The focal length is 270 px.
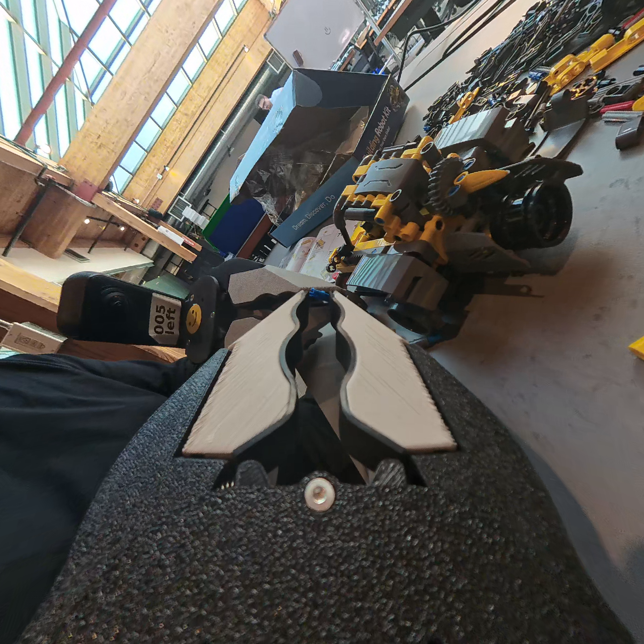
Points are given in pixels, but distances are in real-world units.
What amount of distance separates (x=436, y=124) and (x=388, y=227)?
316 millimetres

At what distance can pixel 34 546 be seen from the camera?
8.00 inches

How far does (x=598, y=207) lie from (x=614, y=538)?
0.484ft

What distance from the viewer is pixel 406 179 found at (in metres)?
0.151

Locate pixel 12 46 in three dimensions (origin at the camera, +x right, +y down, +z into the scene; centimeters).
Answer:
(-440.4, -392.1, 385.0)

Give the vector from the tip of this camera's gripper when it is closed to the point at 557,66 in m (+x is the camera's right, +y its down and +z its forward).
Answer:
(0.188, -0.190, 0.063)

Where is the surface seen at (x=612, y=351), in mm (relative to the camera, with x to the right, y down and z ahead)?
(114, 11, 106)

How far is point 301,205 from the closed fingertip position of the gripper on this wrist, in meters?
0.440

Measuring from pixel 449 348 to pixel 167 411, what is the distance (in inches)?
5.96

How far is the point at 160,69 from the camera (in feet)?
13.505

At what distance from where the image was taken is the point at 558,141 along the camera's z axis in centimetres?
18.1

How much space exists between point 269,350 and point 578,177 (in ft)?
0.665

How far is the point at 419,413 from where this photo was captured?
0.238ft

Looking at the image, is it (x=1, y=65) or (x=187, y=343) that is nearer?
(x=187, y=343)

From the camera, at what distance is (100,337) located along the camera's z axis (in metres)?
0.178

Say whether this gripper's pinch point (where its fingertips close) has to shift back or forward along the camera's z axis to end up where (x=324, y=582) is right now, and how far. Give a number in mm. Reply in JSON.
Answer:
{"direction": "back", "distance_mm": 112}

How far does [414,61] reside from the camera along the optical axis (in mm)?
685

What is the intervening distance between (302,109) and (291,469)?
19.03 inches

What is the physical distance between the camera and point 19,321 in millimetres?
786

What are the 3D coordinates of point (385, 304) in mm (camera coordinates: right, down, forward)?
(56, -16, 240)

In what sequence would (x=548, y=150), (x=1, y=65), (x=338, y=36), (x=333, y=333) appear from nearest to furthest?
1. (x=548, y=150)
2. (x=333, y=333)
3. (x=338, y=36)
4. (x=1, y=65)

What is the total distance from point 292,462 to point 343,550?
318 mm

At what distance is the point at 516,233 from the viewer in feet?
0.427

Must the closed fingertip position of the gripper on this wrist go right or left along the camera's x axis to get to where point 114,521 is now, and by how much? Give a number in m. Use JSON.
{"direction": "left", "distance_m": 0.039}

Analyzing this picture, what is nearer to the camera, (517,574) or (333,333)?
(517,574)

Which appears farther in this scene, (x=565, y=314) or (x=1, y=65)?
(x=1, y=65)

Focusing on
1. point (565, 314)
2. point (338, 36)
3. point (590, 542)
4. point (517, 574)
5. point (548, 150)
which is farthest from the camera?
point (338, 36)
